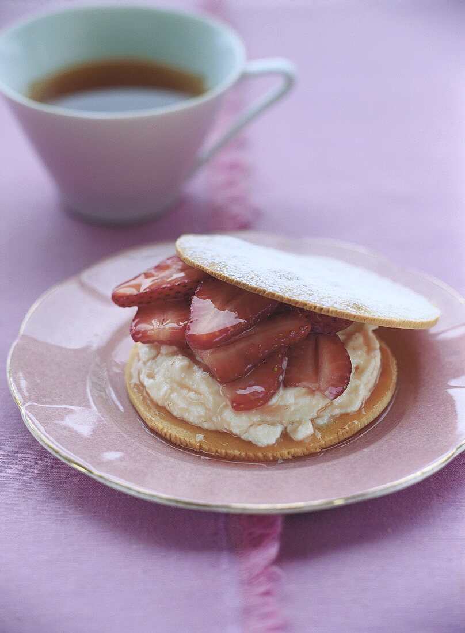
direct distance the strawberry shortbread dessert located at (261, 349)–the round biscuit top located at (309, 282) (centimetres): 2.7
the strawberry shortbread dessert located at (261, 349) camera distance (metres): 0.358
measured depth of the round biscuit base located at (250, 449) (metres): 0.352
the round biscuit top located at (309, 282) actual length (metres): 0.091
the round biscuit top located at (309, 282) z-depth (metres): 0.358
